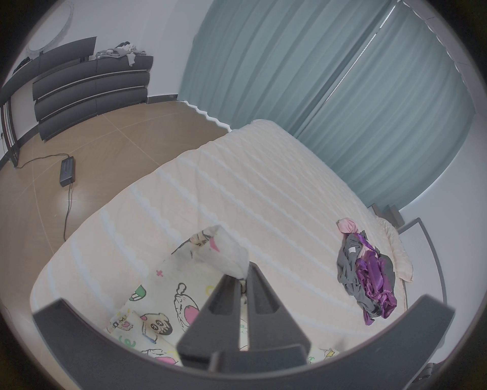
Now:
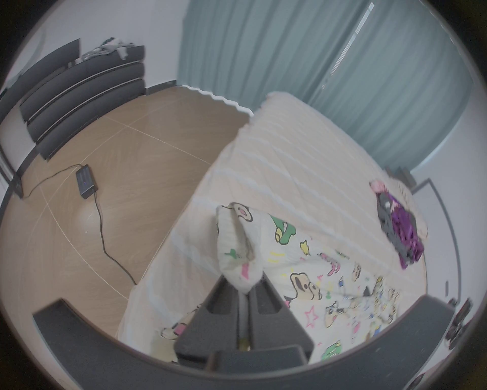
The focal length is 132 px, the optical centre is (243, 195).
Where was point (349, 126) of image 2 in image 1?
[336, 160]
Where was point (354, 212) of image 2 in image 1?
[290, 257]
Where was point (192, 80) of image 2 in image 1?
[192, 97]
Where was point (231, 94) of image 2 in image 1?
[224, 116]
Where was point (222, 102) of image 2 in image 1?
[214, 123]
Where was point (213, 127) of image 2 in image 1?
[195, 145]
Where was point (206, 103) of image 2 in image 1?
[198, 122]
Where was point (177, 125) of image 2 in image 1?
[162, 137]
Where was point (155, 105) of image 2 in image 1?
[150, 115]
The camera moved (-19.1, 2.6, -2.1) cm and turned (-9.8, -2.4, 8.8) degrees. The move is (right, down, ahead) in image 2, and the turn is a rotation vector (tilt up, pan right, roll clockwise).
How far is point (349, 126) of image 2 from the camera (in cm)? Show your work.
In image 1: (336, 160)
Lens distortion: too large to triangulate
Depth ~ 107.9 cm
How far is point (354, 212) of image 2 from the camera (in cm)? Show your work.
In image 1: (290, 257)
Lens distortion: too large to triangulate
Depth ~ 31.3 cm
